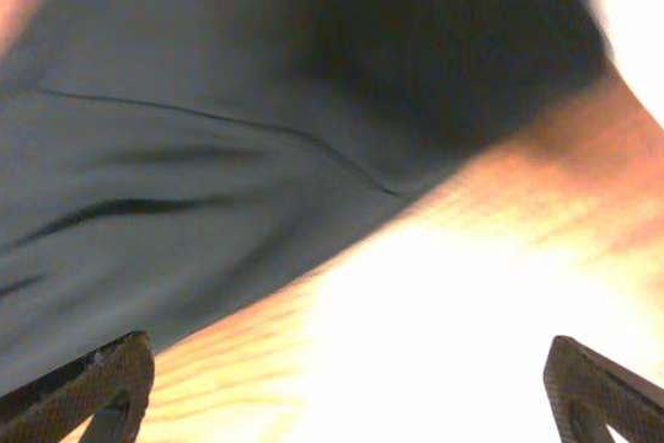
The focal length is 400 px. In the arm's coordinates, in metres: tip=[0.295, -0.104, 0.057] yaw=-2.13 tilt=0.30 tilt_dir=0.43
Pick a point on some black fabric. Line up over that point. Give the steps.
Black fabric: pixel (199, 135)
Going straight down, the gripper lands at: (393, 261)
Gap right in the image ≈ -0.085 m
Gap up in the image ≈ 0.048 m
Image right, in the arm's axes = (cos(yaw), sin(yaw)) = (cos(-2.13), sin(-2.13)) = (-0.531, -0.848)
Image up, in the arm's axes = (-sin(yaw), cos(yaw)) = (0.848, -0.531)
Move = gap right × image right + gap up × image up = -0.085 × (-0.531, -0.848) + 0.048 × (0.848, -0.531) = (0.086, 0.047) m
Target = tip + move = (0.295, -0.104) + (0.086, 0.047) = (0.381, -0.057) m
Length of the move = √(0.086² + 0.047²) = 0.098 m
Lined up already (within 0.02 m)? 0.098 ≥ 0.02, so no
